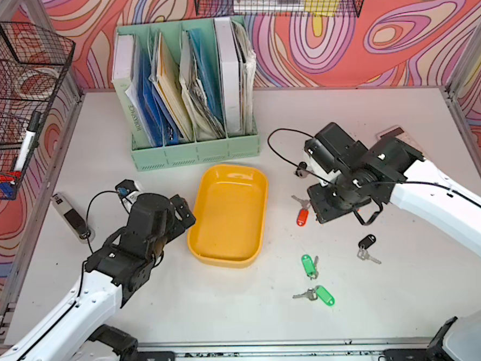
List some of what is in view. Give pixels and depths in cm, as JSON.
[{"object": "key with long green tag", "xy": [310, 266], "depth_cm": 88.9}, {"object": "key with green square-ish tag", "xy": [319, 291], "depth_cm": 84.7}]
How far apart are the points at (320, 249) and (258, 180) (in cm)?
21.4
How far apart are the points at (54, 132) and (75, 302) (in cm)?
74.5
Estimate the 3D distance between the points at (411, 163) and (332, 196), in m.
0.170
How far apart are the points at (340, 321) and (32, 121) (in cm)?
72.1
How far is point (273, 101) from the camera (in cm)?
124.8
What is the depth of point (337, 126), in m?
0.617
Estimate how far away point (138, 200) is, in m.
0.652
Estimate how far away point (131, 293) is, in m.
0.605
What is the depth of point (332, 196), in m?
0.662
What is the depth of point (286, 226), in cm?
94.5
